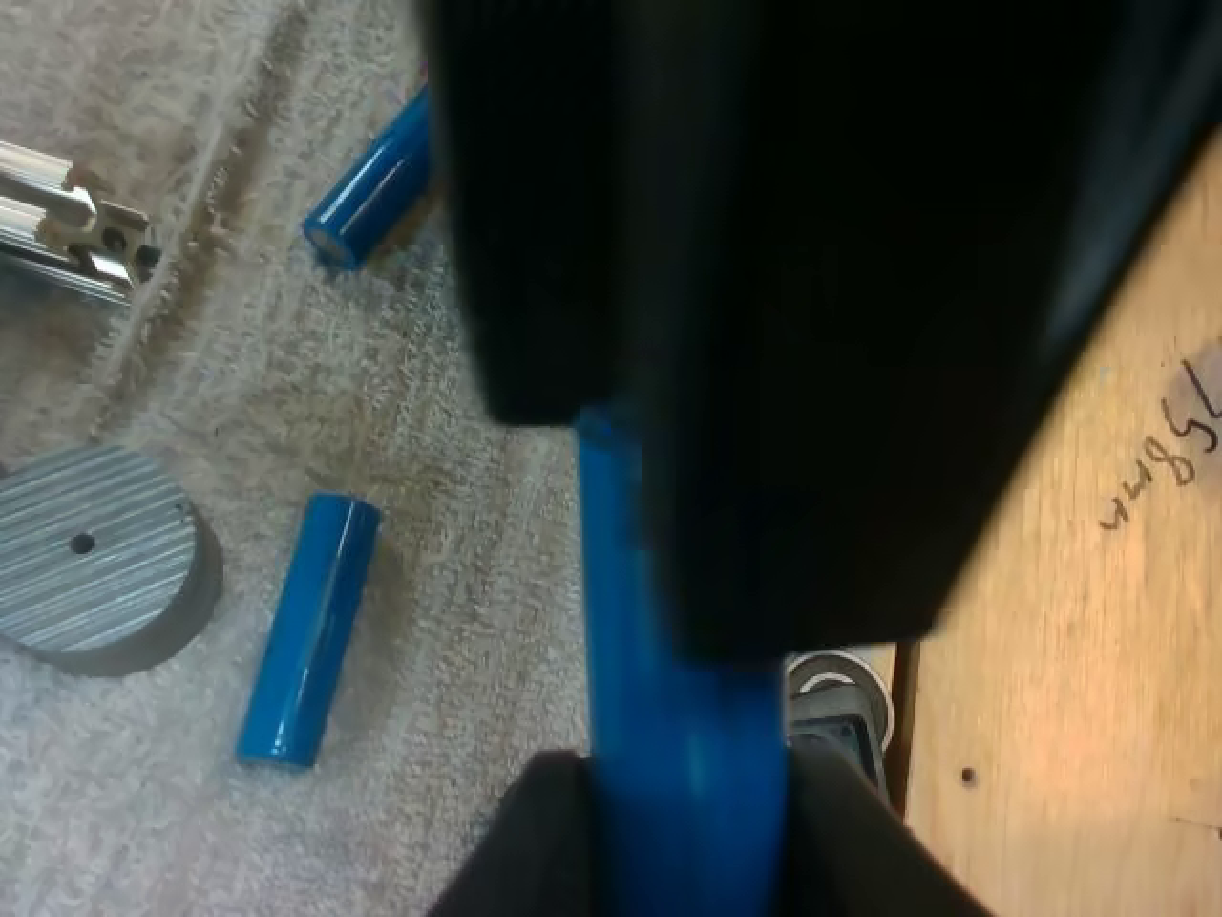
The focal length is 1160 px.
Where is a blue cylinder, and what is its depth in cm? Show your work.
Position in the image: (316, 612)
Endpoints: (274, 761), (346, 498)
Size in the image = sqrt((346 - 274)^2 + (761 - 498)^2) = 273 px
True size ≈ 6.4 cm
Distance from the camera = focal length * true size / size in the image = 1160 * 6.4 / 273 = 27.2 cm
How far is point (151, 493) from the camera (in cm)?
26.9
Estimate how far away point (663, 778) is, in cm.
8.6
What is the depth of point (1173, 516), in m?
0.331
